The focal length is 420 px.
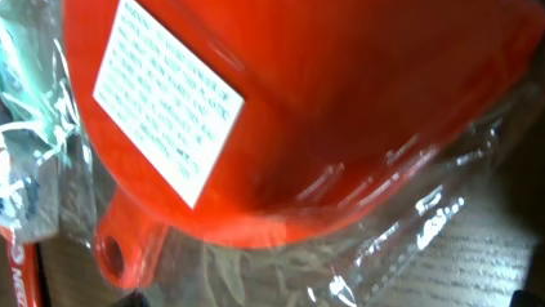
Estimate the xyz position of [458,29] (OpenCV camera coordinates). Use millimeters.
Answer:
(38, -26, 84)

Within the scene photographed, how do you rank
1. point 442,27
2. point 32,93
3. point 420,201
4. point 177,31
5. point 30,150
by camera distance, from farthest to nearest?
point 30,150 → point 32,93 → point 177,31 → point 420,201 → point 442,27

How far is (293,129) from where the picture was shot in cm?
10.9

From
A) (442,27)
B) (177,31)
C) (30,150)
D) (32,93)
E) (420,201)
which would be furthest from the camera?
(30,150)

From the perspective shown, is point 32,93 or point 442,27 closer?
point 442,27

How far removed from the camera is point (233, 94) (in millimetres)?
118

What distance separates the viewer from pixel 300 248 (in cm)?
13.9

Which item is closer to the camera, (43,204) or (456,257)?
(456,257)

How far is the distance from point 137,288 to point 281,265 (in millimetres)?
98

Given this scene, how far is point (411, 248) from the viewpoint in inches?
4.46

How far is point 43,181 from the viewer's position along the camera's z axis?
0.750 ft

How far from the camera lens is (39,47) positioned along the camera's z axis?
188 millimetres

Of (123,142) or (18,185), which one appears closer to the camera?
(123,142)

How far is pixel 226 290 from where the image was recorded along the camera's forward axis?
17.3cm

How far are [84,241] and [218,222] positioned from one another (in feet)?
0.448

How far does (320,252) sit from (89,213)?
0.455 ft

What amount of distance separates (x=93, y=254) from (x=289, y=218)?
0.164 m

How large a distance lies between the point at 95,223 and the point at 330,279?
0.137m

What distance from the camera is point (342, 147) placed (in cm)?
10.3

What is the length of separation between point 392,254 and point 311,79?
0.183ft

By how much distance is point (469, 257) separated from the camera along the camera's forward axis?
0.338 feet

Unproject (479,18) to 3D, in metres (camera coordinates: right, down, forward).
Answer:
(0.042, -0.027, 0.082)

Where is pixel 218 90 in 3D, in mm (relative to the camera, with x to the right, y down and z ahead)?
(-15, -17, 121)
